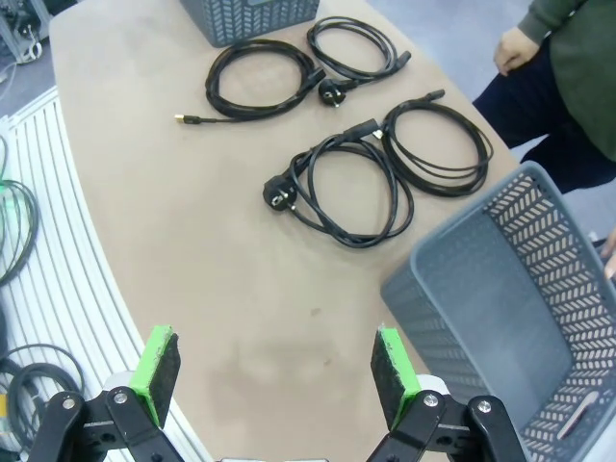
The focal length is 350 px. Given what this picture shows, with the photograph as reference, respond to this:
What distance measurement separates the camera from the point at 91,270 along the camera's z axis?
52.0cm

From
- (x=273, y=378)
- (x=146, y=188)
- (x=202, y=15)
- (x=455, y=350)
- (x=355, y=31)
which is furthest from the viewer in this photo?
(x=355, y=31)

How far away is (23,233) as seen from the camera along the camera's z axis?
0.522m

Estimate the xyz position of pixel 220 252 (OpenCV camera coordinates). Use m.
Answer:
(-0.102, 0.016, 0.401)

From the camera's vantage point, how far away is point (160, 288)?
381mm

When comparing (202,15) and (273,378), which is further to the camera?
(202,15)

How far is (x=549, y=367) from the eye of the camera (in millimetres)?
386

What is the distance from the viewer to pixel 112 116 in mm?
448

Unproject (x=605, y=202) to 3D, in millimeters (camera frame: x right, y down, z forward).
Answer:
(1787, -218, 1541)

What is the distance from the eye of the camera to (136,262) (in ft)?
1.272

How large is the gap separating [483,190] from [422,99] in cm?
16.7

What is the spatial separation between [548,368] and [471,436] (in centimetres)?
44.7

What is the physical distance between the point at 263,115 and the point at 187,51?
204 mm

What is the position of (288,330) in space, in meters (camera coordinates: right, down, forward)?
(-0.022, 0.102, 0.380)

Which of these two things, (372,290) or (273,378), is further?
(372,290)

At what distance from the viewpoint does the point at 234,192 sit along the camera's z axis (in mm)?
426

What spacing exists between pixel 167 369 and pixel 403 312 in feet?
0.976

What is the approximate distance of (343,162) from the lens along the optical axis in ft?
1.490

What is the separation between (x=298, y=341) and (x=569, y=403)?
365mm

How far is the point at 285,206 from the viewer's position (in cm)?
40.6

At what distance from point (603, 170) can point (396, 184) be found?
2.010 ft

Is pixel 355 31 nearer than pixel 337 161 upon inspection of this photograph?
No

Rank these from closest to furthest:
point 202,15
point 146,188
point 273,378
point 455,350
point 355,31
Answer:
point 455,350, point 273,378, point 146,188, point 202,15, point 355,31
